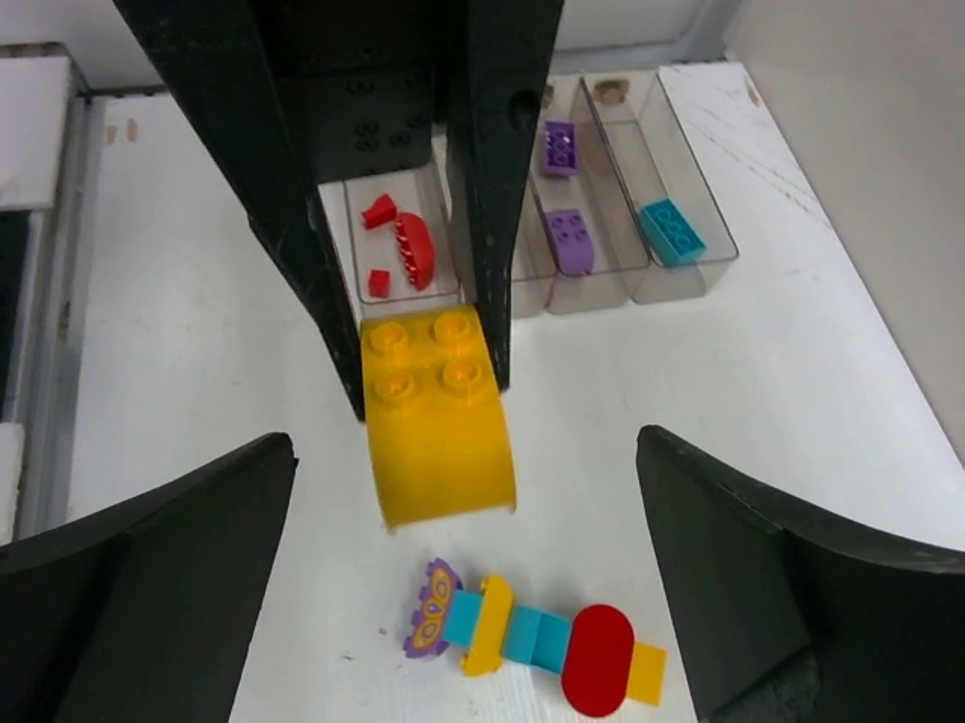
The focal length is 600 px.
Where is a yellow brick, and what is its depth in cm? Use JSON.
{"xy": [433, 407], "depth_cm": 13.9}
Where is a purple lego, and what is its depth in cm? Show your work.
Pixel: (570, 241)
Edge pixels: (551, 246), (591, 238)
Size in the image = √((591 − 551)² + (246 − 238)²) = 41 px
True size ≈ 3.6 cm
Depth = focal length × true size / size in the image = 600 × 3.6 / 41 = 52.7 cm
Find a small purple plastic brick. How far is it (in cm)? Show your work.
Pixel: (427, 643)
Edge pixels: (422, 658), (449, 567)
Size in the image = √((449 − 422)² + (658 − 567)²) = 95 px
True size ≈ 5.7 cm
Depth = focal length × true size / size in the image = 600 × 5.7 / 95 = 36.0 cm
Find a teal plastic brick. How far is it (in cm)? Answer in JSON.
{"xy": [463, 610], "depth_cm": 37.7}
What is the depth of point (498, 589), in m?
0.38
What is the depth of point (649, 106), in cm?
61.1
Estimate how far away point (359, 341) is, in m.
0.16
